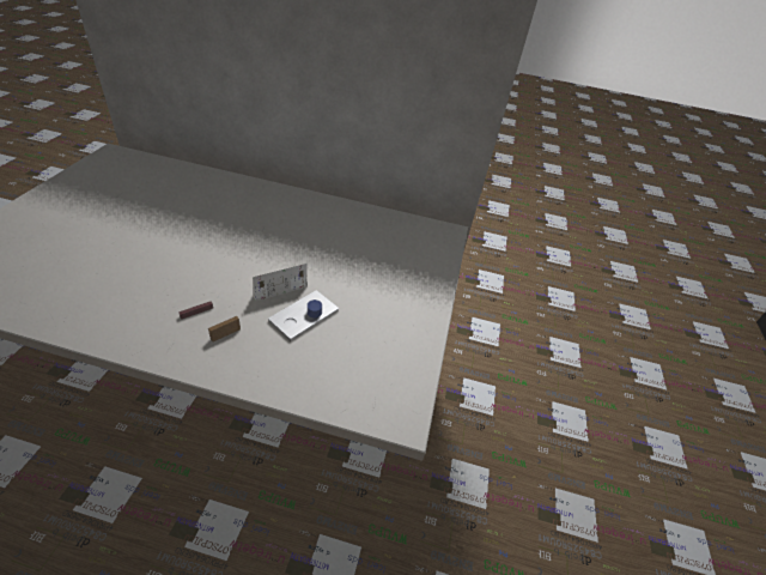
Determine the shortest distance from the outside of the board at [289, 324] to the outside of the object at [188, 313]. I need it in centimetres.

Around 11.5 cm.

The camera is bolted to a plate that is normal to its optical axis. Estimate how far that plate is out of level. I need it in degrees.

Around 47 deg.

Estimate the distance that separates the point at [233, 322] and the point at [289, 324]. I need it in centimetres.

Around 10.4 cm.

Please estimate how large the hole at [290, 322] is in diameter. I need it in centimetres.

Around 2.4 cm.

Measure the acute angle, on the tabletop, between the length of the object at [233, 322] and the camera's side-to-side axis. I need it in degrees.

Around 40 deg.

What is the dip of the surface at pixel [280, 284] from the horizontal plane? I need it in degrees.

Around 90 deg.

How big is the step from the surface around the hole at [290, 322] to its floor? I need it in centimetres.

Around 0.3 cm.

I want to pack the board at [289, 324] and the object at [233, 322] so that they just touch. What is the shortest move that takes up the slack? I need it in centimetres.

Around 5.4 cm.

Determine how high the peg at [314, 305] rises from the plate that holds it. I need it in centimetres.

Around 2.1 cm.

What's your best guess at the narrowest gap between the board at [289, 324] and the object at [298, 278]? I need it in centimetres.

Around 2.7 cm.

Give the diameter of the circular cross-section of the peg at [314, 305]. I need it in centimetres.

Around 3.1 cm.

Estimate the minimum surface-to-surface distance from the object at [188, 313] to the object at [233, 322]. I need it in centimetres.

Around 7.1 cm.

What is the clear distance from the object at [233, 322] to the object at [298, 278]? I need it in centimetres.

Around 7.4 cm.

